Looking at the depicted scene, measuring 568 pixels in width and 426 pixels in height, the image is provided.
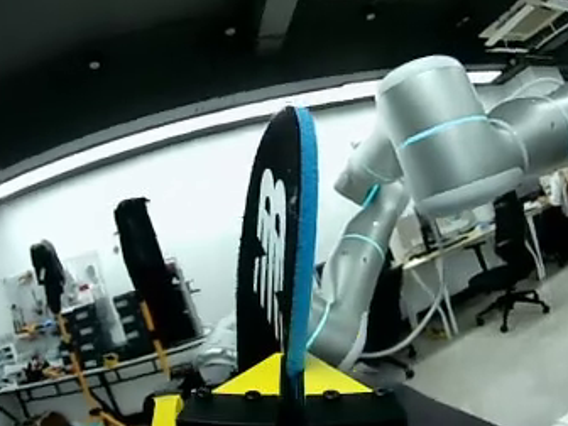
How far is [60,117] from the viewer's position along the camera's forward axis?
2.77 m

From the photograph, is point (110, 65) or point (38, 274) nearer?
point (38, 274)

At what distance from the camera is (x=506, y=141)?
1.162ft

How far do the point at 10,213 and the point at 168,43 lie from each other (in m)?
2.34

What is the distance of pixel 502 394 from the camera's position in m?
1.54

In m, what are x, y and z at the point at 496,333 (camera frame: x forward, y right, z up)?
(2.377, 1.690, -0.965)

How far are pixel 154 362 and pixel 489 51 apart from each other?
5042 millimetres

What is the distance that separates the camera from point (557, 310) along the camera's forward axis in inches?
85.34

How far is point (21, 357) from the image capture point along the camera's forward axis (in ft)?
8.22

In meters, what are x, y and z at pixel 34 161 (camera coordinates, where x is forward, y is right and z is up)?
(2.621, -2.242, 0.469)

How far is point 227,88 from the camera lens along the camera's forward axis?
10.250 ft

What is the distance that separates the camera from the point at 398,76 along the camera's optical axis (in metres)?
0.36

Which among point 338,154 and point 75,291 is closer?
point 75,291

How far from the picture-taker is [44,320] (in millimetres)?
2749

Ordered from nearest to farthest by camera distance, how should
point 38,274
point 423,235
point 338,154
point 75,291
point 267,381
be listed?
point 267,381, point 38,274, point 75,291, point 423,235, point 338,154

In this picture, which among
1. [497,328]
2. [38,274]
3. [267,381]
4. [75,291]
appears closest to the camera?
[267,381]

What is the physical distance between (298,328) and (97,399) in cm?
328.1

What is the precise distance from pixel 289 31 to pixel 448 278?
3019mm

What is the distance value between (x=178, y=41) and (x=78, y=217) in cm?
190.3

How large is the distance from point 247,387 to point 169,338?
261.5 cm

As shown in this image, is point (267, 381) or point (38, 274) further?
point (38, 274)

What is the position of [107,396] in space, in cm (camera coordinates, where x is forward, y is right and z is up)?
(271.8, -166.2, -169.4)

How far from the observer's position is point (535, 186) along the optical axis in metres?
3.76
